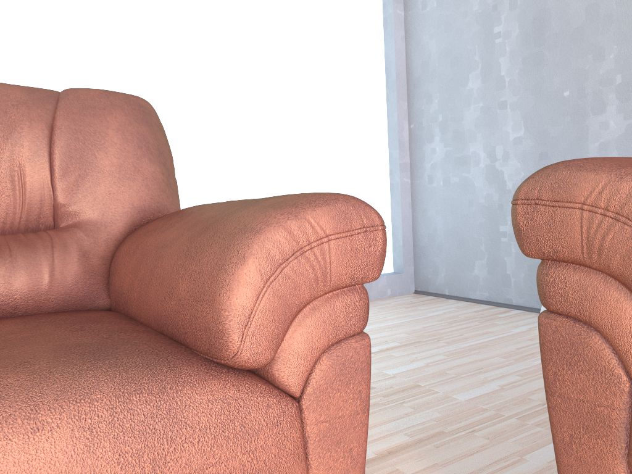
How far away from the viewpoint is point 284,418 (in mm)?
703

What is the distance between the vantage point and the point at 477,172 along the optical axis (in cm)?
306

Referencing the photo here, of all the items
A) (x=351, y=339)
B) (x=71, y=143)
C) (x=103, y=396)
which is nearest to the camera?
(x=103, y=396)

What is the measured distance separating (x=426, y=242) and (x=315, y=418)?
2.79 meters

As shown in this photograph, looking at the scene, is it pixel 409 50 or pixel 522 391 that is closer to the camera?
pixel 522 391

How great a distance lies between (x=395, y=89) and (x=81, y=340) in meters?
2.98

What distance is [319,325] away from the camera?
2.44 feet

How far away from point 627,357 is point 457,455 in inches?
27.9

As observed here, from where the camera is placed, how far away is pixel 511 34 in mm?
2806

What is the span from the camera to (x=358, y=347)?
0.79m

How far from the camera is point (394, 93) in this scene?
3.45m

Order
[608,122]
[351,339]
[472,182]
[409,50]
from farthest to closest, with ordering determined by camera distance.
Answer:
1. [409,50]
2. [472,182]
3. [608,122]
4. [351,339]

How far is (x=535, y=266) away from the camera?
2792 mm

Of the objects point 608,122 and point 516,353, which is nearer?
point 516,353

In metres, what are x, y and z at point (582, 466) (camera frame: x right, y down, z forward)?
(0.37, 0.32, 0.75)

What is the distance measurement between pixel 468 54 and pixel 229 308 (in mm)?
2789

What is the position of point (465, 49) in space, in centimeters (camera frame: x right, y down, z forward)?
(83, -105, 307)

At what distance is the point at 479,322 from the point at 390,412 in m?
1.21

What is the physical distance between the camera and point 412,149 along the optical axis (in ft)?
11.4

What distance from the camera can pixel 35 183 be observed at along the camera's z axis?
112 centimetres

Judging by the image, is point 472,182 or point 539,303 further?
point 472,182

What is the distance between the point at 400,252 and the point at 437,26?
138cm

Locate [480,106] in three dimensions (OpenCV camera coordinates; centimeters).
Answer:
(90, -72, 301)
